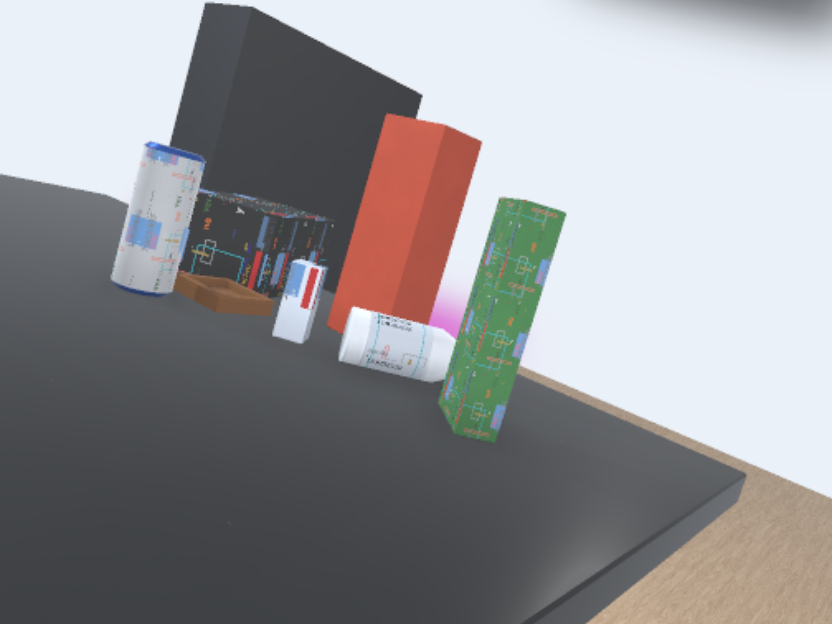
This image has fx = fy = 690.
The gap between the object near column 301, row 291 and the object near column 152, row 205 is 10.8 centimeters.
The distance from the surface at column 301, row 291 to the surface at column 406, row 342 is 10.7 centimeters.
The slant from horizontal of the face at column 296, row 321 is 89°.
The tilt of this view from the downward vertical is 81°.
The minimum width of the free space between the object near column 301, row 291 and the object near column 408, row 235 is 6.2 centimeters.
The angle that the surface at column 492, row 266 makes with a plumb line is 0°.
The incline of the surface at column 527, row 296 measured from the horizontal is 90°.
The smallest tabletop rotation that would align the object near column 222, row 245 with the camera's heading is 8°.
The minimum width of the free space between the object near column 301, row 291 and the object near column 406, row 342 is 3.2 centimeters.
